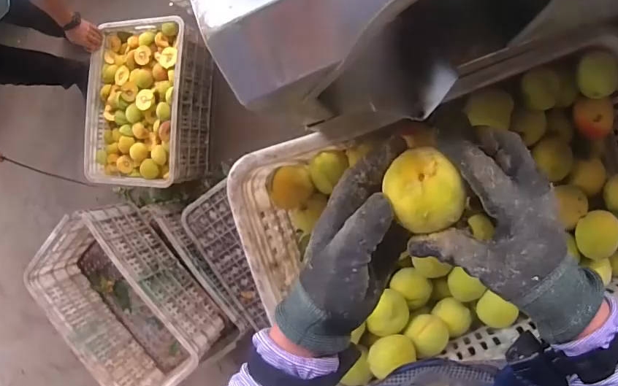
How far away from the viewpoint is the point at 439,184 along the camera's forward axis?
28.1 centimetres

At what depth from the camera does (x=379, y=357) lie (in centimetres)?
52.7

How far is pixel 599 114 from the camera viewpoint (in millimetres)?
493

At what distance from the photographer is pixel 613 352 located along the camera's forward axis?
0.867 feet

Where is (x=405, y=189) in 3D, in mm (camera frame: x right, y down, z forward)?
(62, -2, 287)

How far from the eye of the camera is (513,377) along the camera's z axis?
37.2 cm

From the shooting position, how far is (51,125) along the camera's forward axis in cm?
165.1

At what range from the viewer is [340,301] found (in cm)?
30.5

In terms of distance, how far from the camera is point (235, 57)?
20.8cm

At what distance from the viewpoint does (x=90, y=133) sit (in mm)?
1400
